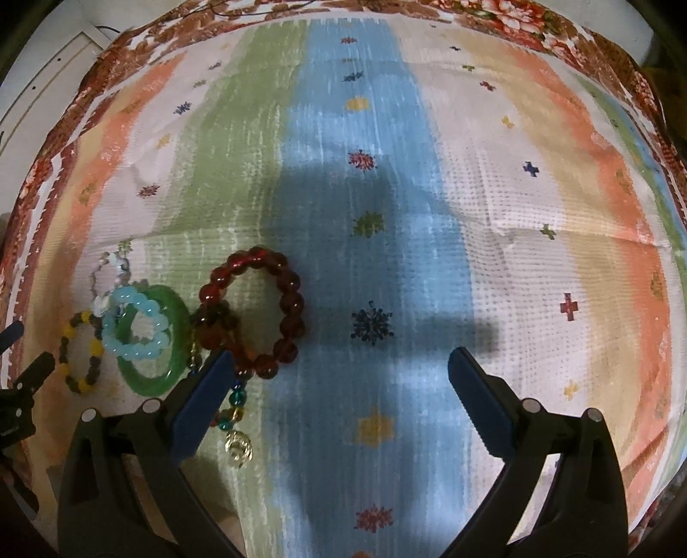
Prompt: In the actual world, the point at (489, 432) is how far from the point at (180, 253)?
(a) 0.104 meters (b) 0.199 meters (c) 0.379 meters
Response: (b) 0.199 meters

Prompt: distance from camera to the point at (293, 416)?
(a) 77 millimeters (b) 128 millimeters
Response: (b) 128 millimeters

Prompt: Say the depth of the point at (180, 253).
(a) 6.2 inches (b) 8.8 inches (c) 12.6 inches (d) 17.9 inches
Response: (a) 6.2 inches

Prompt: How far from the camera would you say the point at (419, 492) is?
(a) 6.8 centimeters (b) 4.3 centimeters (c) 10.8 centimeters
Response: (c) 10.8 centimeters

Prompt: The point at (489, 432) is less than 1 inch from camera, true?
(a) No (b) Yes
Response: (a) No

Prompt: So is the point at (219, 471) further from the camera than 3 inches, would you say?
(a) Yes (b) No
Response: (a) Yes

